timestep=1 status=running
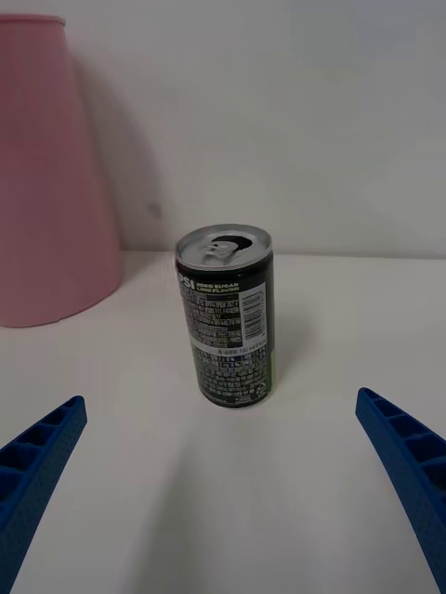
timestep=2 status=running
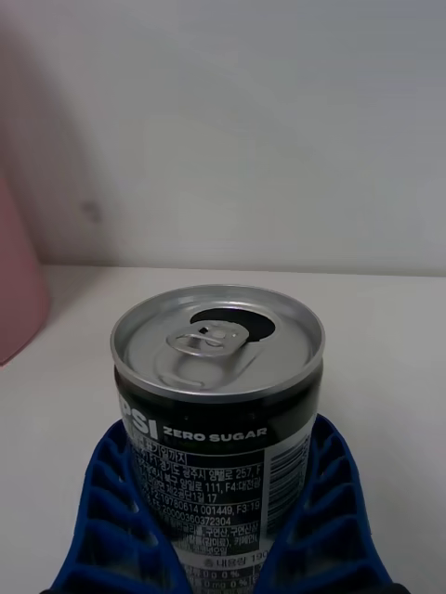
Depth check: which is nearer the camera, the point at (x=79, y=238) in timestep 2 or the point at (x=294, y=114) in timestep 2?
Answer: The point at (x=294, y=114) in timestep 2.
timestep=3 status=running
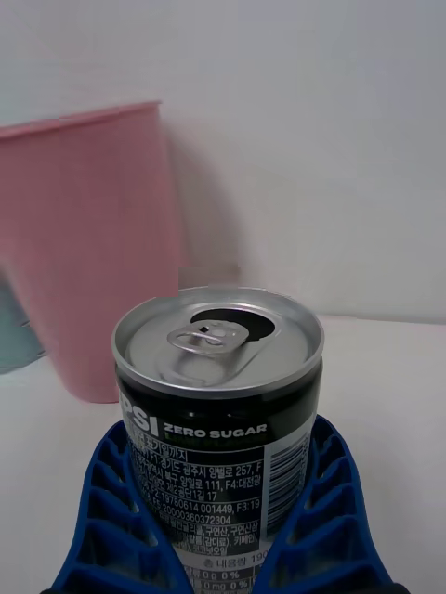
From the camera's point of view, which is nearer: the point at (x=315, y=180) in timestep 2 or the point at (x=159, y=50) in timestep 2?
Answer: The point at (x=159, y=50) in timestep 2.
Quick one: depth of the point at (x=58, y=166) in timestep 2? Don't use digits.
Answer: Twenty-seven centimetres.
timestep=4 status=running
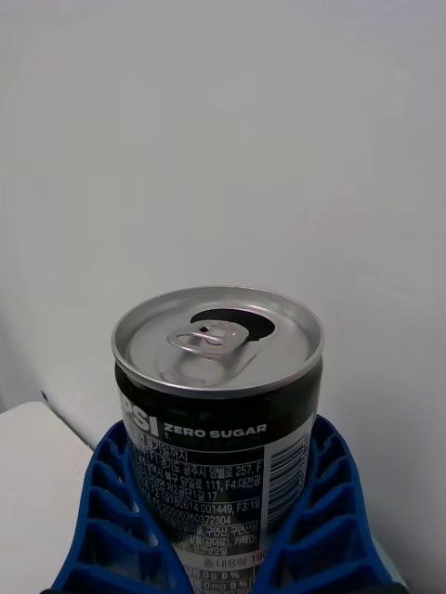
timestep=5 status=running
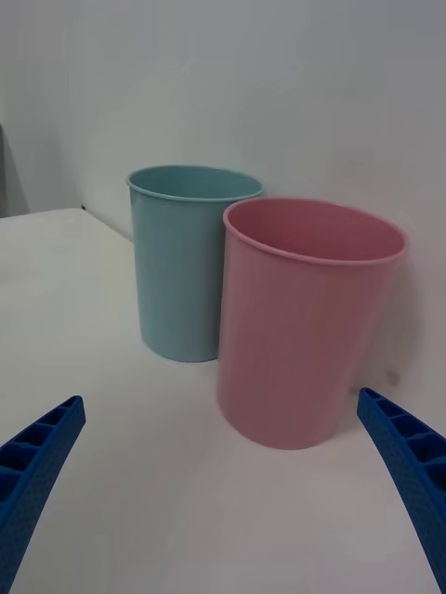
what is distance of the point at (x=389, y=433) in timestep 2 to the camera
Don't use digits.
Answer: Eighteen centimetres.
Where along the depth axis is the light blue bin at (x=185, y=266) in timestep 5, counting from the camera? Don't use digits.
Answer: Forty-one centimetres.
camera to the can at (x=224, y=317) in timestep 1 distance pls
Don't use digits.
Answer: Nineteen centimetres.
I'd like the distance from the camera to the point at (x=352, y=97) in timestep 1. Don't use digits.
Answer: Thirty-one centimetres.
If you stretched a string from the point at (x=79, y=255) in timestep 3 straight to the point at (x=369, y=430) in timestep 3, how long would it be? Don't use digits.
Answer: Twenty-four centimetres.
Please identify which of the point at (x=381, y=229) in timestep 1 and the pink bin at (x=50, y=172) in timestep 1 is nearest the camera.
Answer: The pink bin at (x=50, y=172) in timestep 1.
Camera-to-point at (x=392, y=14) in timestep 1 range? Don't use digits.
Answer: Twenty-seven centimetres.
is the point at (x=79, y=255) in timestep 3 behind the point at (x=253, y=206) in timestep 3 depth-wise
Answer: No.
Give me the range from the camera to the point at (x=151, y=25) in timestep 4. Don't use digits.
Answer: Twenty-one centimetres.
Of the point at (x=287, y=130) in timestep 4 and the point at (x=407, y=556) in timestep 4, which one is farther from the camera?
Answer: The point at (x=407, y=556) in timestep 4.
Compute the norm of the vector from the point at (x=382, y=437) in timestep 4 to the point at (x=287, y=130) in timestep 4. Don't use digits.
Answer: Seventeen centimetres.
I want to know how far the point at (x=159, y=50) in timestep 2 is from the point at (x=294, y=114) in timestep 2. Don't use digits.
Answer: Nine centimetres.
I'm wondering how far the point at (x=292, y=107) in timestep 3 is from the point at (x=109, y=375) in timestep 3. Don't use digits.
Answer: Twenty-six centimetres.
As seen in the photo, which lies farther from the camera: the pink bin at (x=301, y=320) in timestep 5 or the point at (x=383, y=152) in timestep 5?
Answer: The point at (x=383, y=152) in timestep 5.
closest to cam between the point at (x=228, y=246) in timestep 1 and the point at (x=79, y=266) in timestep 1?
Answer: The point at (x=228, y=246) in timestep 1.
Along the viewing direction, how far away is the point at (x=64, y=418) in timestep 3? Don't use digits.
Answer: Thirty-one centimetres.
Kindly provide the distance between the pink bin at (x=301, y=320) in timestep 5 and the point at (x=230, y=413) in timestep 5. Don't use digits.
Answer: Sixteen centimetres.
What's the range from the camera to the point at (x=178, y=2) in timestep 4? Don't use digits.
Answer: Nineteen centimetres.
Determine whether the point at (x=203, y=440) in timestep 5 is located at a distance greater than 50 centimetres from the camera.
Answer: No.
